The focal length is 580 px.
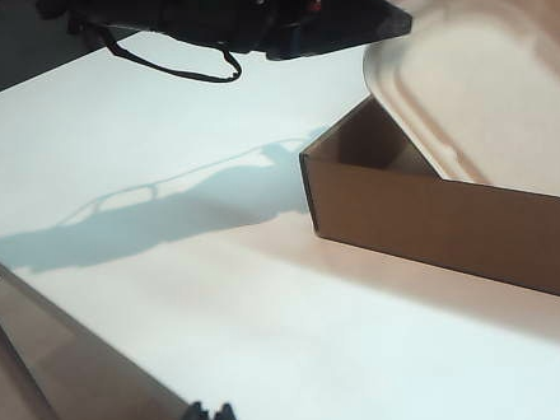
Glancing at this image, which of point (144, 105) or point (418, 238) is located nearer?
point (418, 238)

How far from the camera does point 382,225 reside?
1.167 ft

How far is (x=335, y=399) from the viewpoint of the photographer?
0.28 metres

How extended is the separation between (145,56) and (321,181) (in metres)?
0.62

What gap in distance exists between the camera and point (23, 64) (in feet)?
8.14

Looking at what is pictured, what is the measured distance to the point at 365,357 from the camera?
294 mm

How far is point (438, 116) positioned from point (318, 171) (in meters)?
0.08

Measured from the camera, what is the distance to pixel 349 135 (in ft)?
1.30

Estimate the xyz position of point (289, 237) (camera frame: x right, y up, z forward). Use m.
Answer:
(0.007, -0.019, 0.396)

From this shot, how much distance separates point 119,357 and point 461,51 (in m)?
0.28

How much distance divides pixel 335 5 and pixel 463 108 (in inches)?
3.90

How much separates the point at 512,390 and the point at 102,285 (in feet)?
0.87

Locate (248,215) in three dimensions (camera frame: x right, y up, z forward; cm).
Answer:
(-2.3, -0.4, 43.1)

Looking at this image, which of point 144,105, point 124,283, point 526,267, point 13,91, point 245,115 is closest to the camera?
point 526,267

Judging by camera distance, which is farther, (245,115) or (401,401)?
(245,115)

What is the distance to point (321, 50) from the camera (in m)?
0.34

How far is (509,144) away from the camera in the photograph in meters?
0.34

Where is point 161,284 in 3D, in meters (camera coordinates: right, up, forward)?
(-0.079, -0.049, 0.382)

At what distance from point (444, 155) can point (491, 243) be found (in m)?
0.06

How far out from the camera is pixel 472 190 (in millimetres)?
298

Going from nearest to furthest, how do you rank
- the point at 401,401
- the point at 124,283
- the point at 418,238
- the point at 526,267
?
the point at 401,401 → the point at 526,267 → the point at 418,238 → the point at 124,283

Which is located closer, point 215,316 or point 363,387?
point 363,387

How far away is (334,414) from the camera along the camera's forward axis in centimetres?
27.0
